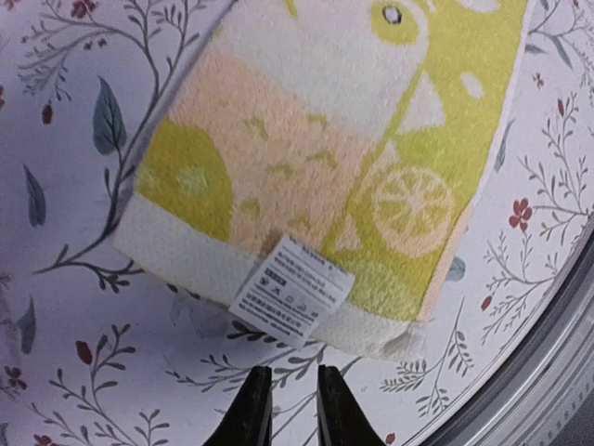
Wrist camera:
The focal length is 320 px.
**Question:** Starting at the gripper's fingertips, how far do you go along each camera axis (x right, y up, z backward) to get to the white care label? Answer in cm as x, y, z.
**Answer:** (0.3, 2.3, -1.9)

